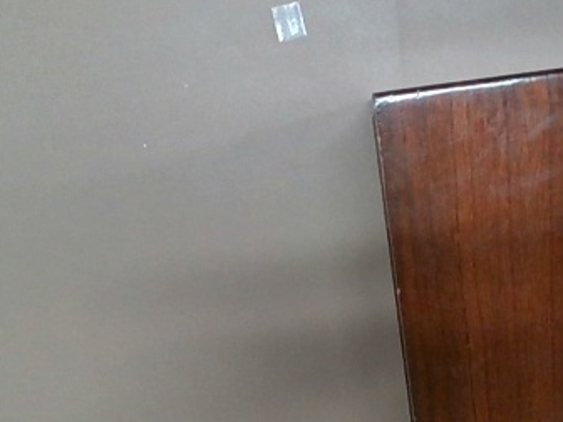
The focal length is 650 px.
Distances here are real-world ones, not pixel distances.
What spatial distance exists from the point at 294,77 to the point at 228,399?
0.300 metres

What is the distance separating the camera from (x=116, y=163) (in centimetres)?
58.9

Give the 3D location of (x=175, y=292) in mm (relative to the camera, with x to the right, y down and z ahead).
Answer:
(-95, 74, 601)

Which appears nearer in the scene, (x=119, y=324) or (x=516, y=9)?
(x=516, y=9)

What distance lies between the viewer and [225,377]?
0.607m

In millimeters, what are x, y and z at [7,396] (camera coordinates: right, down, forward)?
(-255, 174, 634)

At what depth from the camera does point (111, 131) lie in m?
0.585

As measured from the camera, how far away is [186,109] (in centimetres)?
57.5

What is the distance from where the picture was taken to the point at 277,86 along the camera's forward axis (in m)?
0.563

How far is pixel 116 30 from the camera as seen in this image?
22.49 inches

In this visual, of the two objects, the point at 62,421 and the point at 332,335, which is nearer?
the point at 332,335

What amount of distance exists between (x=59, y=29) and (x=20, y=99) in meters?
0.070

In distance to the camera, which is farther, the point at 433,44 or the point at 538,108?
the point at 433,44

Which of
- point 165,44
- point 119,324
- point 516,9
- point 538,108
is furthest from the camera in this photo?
point 119,324

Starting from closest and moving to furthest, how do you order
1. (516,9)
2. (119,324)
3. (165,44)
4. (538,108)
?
(538,108), (516,9), (165,44), (119,324)

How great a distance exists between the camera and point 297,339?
0.594 m

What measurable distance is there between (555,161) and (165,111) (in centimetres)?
34.6

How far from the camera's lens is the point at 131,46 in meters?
0.572

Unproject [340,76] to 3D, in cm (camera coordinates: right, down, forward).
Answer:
(5.2, -11.5, 55.5)

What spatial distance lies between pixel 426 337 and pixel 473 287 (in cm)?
4.0

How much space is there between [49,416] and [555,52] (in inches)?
22.29

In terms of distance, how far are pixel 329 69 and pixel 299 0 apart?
0.204ft

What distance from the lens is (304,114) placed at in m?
0.564
